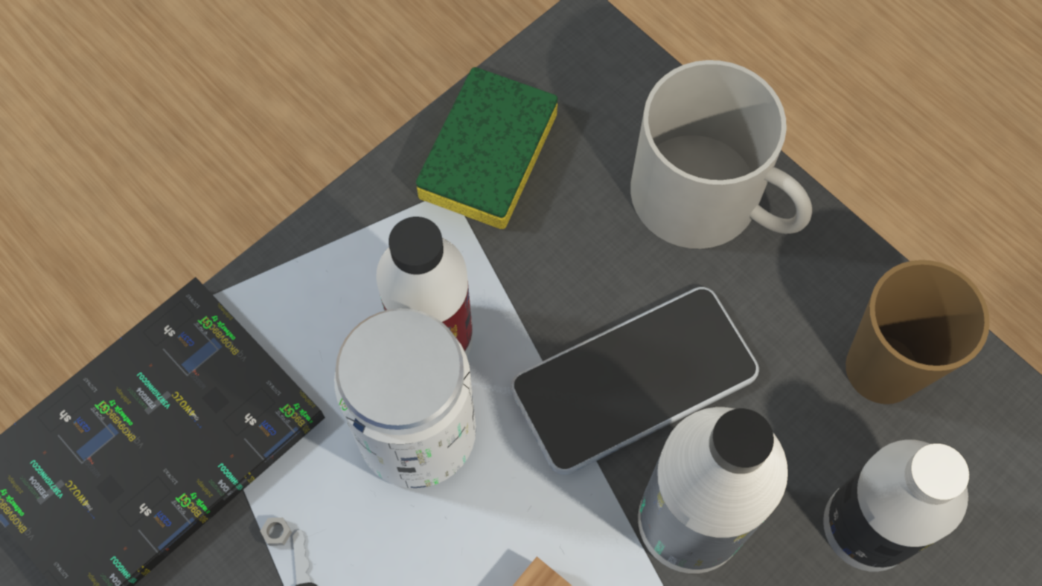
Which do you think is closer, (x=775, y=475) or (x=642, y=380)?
(x=775, y=475)

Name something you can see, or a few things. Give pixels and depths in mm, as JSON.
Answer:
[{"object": "mug", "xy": [711, 143], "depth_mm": 878}, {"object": "phone", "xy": [633, 380], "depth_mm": 805}]

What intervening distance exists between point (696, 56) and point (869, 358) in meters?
0.973

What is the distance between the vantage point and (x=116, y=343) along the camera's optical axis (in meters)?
0.805

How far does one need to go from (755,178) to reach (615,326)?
0.447 ft

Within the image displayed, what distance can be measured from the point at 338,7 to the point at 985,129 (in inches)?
34.73

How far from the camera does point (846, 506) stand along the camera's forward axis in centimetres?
72.4

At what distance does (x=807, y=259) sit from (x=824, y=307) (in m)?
0.036

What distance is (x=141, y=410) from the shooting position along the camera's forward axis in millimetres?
788

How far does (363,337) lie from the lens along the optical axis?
2.243 ft

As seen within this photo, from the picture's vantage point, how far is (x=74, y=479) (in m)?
0.771

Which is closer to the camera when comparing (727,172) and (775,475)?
(775,475)

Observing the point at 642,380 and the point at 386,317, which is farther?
the point at 642,380

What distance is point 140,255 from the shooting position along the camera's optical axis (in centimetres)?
154.2

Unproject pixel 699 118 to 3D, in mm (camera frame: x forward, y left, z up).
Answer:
(858, -125, 122)

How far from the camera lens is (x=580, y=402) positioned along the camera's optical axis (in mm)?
799

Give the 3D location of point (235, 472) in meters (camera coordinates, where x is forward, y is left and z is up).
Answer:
(0.773, 0.180, -0.113)

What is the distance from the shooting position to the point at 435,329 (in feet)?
2.249
